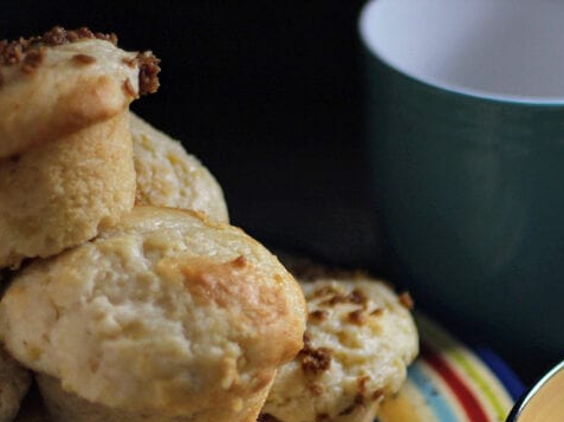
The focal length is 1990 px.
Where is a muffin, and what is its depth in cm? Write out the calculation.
Location: (155, 331)
Endpoints: (7, 348), (303, 313)
Span in pixels = √((303 − 7)² + (348 − 313)²) = 298 px
Actual span ≈ 6.6 cm
Depth = focal length × actual span / span in pixels = 1990 × 6.6 / 298 = 44.1 cm
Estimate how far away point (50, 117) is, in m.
0.430
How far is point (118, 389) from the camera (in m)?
0.433
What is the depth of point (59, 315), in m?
0.436
